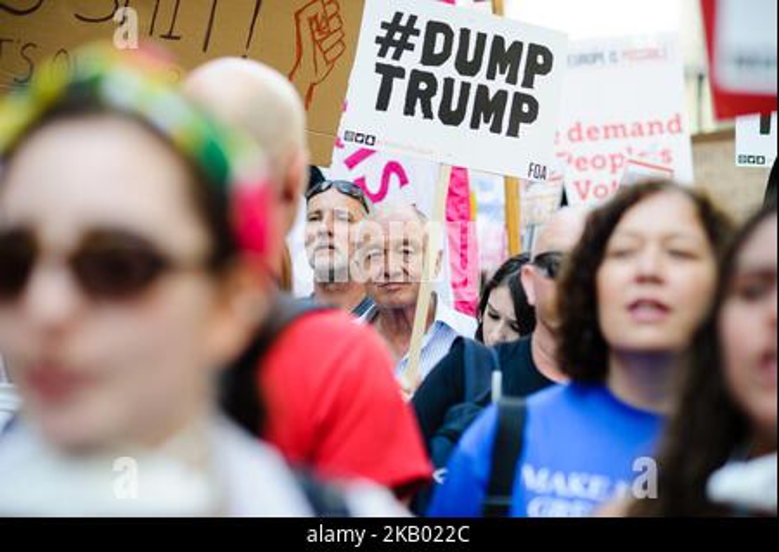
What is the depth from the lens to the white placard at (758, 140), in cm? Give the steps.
Edge pixels: (755, 114), (755, 167)
Real span across the view ≈ 19.9 cm
Apparent span = 167 - 114 = 53 px
Focal length ≈ 1240 px
Depth = focal length * real span / apparent span = 1240 * 19.9 / 53 = 465.6 cm
